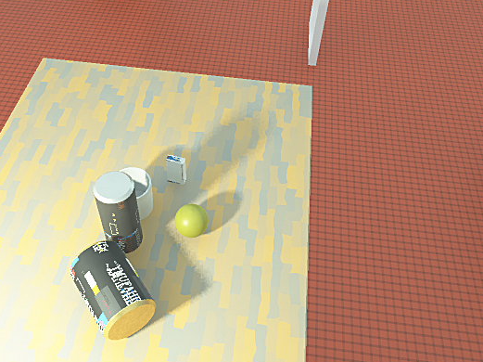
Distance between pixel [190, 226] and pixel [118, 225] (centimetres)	10.6
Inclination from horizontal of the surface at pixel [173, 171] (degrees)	90
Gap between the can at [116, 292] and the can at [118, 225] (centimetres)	0.7
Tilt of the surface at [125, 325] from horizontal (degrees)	90
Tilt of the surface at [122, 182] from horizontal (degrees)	0
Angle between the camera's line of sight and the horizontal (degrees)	52
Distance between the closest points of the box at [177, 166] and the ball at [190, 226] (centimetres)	6.1
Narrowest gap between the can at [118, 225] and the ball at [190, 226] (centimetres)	4.9
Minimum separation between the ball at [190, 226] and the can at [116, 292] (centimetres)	8.6
